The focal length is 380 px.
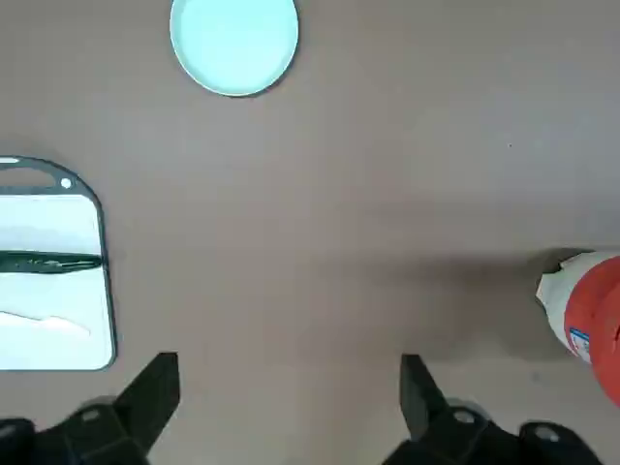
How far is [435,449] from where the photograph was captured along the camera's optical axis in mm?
81

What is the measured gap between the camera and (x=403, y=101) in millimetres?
569

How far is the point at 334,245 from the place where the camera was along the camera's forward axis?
2.004 ft

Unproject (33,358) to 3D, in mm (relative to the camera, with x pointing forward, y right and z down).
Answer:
(650, -486, 211)

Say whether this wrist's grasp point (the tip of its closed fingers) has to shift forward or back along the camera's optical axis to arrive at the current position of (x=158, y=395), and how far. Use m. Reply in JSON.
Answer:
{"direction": "back", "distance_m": 0.033}

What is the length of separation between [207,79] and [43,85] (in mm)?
257

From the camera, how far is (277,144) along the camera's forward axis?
583 millimetres

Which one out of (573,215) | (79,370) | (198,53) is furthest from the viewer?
(79,370)

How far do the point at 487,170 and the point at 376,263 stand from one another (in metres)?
0.228

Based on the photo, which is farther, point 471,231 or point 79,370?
point 79,370

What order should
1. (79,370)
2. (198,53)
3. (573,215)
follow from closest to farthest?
(198,53) → (573,215) → (79,370)

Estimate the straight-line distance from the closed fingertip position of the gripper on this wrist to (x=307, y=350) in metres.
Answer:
0.509

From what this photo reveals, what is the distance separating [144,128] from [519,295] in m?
0.664

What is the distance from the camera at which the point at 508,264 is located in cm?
61.3

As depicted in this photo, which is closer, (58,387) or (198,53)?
(198,53)

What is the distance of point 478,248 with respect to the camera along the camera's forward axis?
1.998 ft

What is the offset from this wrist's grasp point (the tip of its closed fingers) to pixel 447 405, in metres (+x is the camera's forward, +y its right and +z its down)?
(-0.051, 0.046, -0.003)

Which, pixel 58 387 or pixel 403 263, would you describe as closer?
pixel 403 263

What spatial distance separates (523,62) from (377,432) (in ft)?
2.146

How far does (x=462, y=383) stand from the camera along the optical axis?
65.2cm

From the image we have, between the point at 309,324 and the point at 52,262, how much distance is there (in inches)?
16.83

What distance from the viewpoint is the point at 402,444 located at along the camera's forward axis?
80mm

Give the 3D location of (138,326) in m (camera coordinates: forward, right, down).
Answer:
(0.641, -0.297, 0.153)

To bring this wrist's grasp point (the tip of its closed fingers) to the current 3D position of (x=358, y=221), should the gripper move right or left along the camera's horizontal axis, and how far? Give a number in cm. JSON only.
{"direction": "right", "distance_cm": 8.4}

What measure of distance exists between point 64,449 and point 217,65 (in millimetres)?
567

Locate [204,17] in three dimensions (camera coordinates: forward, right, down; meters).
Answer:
(0.547, -0.157, -0.323)

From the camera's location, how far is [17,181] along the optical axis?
1.960 ft
